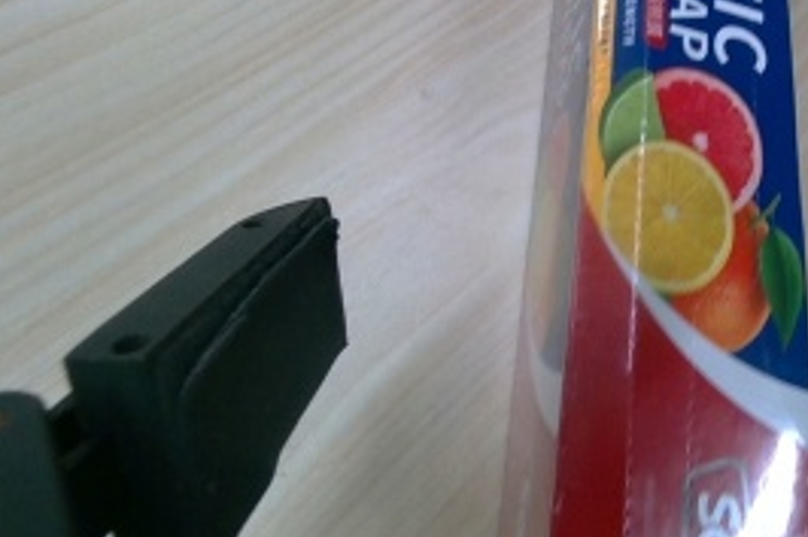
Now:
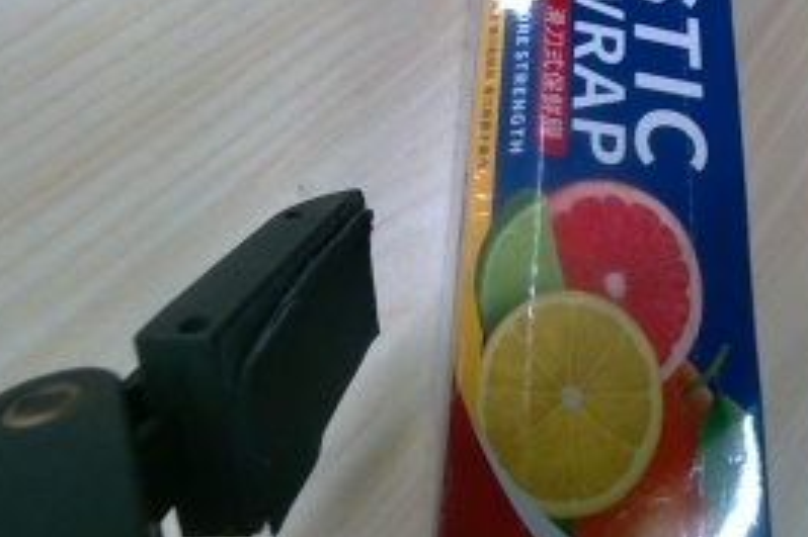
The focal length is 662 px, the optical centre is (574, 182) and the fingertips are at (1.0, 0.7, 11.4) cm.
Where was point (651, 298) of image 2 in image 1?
[726, 155]
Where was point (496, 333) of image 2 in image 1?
[615, 165]
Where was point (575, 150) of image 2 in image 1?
[672, 47]
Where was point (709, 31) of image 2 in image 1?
out of view
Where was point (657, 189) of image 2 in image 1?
[731, 81]
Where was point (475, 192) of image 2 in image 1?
[598, 70]
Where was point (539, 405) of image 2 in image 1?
[647, 214]
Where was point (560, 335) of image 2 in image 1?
[662, 170]
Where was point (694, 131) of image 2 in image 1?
[756, 45]
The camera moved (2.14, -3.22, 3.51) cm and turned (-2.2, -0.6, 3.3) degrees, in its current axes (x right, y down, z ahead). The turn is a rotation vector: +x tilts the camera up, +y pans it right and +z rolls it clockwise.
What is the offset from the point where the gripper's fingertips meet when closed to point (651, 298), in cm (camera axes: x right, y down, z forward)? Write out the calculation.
Match in image 1: (726, 155)
Lens distortion: small
With the camera's turn undone = (726, 155) rotated by (2.2, 0.6, -3.3) degrees = (731, 120)
Shift in y = 120 − 298 = -178 px
Pixels from centre = 120 − 182 = -62 px
Depth = (focal length × move down − pixels from centre × move ahead) ÷ shift = (662 × (-3.22) − (-62) × 3.51) ÷ (-178) = (-2131.64 − (-217.62)) ÷ (-178) = -1914.02 ÷ (-178) = 10.8 cm
Right of the camera = (x − centre x) × depth ÷ focal length = (651 − 574) × 10.8 ÷ 662 = 1.3 cm
Down from the camera = (y − centre y) × depth ÷ focal length = (298 − 182) × 10.8 ÷ 662 = 1.9 cm
From the fingertips = (right, down, depth) − fingertips = (1.3, 1.9, 10.8) − (1.0, 0.7, 11.4) = (0.3, 1.2, -0.6) cm
Would closing now pinch that exact spot? yes
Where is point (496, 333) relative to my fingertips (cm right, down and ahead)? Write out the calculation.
Match in image 1: (615, 165)
Lens distortion: small
With the camera's turn undone = (615, 165) rotated by (2.2, 0.6, -3.3) degrees = (620, 137)
Shift in y = 137 − 333 = -196 px
Pixels from centre = 137 − 182 = -45 px
Depth = (focal length × move down − pixels from centre × move ahead) ÷ shift = (662 × (-3.22) − (-45) × 3.51) ÷ (-196) = (-2131.64 − (-157.95)) ÷ (-196) = -1973.69 ÷ (-196) = 10.1 cm
Right of the camera = (x − centre x) × depth ÷ focal length = (496 − 574) × 10.1 ÷ 662 = -1.2 cm
Down from the camera = (y − centre y) × depth ÷ focal length = (333 − 182) × 10.1 ÷ 662 = 2.3 cm
From the fingertips = (right, down, depth) − fingertips = (-1.2, 2.3, 10.1) − (1.0, 0.7, 11.4) = (-2.2, 1.6, -1.3) cm
Would closing now pinch that exact spot? maybe
